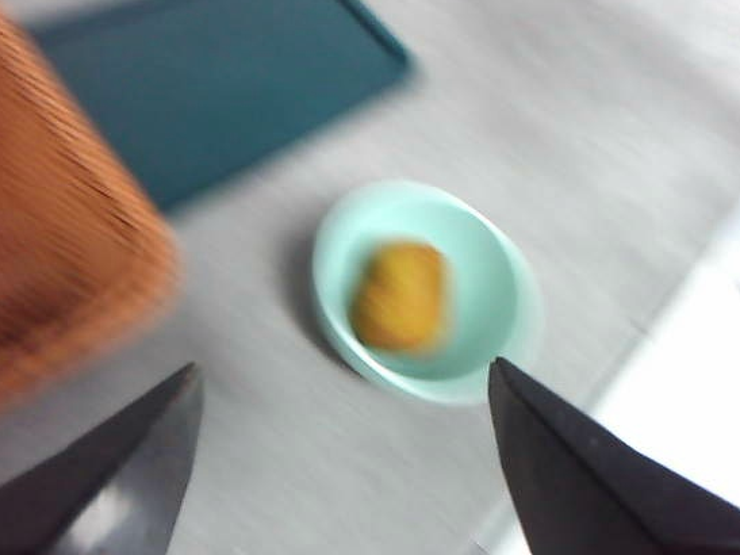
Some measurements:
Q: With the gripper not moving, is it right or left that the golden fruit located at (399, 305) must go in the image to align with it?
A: left
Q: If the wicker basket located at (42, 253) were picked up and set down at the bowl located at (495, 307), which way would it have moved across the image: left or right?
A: right
